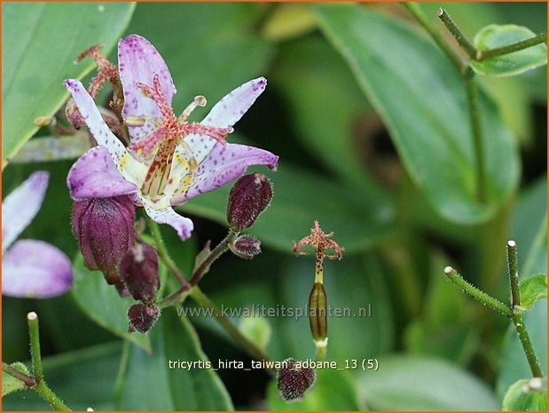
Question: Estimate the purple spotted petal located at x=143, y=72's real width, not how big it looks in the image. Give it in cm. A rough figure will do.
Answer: Roughly 1 centimeter.

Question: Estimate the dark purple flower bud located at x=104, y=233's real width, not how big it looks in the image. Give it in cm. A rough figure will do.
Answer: Roughly 1 centimeter.

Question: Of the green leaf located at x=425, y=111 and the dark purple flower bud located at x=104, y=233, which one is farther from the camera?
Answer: Probably the green leaf.

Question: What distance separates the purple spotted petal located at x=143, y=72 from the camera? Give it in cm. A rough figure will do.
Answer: Somewhere near 23 centimeters.

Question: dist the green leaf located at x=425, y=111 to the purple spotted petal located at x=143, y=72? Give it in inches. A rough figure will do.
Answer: I get 4 inches.

